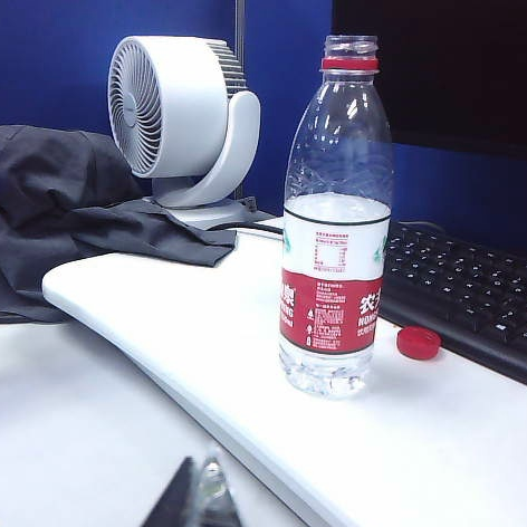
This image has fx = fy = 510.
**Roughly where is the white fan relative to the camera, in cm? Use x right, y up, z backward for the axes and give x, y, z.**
(-8.2, 20.4, -67.3)

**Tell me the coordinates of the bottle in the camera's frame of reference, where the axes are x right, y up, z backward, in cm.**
(5.3, 5.5, -28.6)

